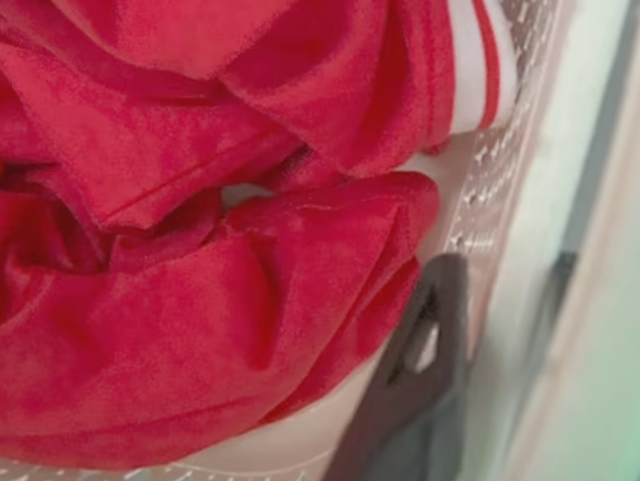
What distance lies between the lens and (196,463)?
0.716 feet

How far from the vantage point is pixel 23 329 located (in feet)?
0.694

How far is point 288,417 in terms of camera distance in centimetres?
20.9

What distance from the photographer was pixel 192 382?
208 millimetres

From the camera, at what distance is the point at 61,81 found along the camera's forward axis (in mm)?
206

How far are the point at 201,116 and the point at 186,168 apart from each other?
0.014 metres

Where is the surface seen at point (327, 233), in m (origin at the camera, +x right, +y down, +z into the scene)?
(0.002, -0.002, 0.200)

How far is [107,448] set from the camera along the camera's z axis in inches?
8.33

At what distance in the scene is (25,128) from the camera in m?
0.222

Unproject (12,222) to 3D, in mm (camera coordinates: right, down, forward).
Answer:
(-78, -5, 217)

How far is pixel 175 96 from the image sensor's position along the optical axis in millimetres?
201

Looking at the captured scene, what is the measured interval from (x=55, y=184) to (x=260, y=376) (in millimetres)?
76

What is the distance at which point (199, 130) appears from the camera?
0.205 m

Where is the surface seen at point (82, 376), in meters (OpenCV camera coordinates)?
(-0.060, 0.035, 0.212)
